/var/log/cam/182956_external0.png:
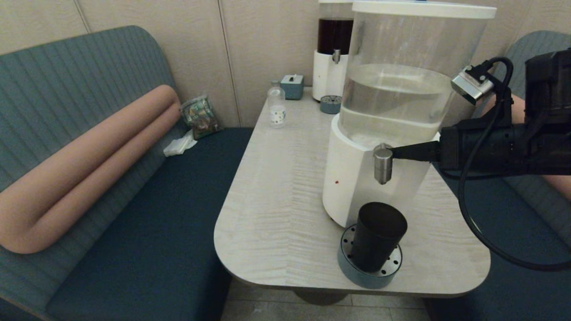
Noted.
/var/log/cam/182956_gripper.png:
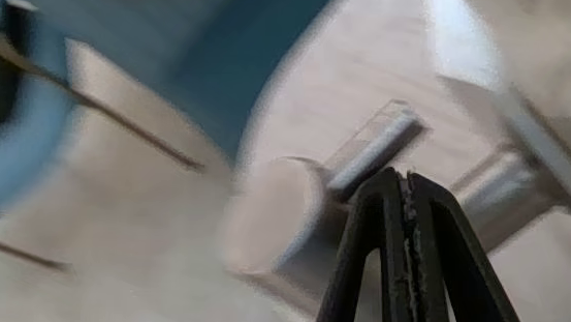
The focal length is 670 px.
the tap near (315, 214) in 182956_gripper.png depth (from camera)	12.0 centimetres
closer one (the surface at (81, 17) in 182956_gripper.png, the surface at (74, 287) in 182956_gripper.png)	the surface at (81, 17) in 182956_gripper.png
